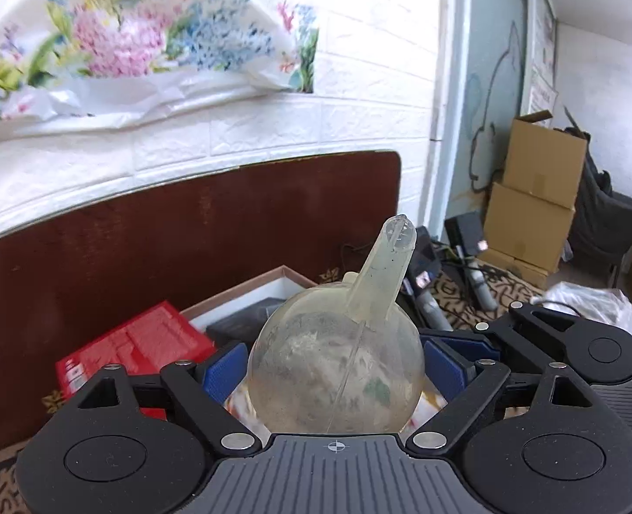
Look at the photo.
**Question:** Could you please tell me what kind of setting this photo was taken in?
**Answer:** An indoor room

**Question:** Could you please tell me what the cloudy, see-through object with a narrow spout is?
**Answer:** It looks like a translucent plastic funnel.

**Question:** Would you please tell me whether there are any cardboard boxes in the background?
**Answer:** Yes, on the right

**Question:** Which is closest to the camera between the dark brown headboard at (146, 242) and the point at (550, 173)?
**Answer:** the dark brown headboard at (146, 242)

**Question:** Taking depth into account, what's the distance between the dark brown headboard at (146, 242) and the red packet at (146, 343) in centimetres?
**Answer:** 13.7 centimeters

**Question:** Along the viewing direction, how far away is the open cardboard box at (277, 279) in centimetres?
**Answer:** 41.7 centimeters

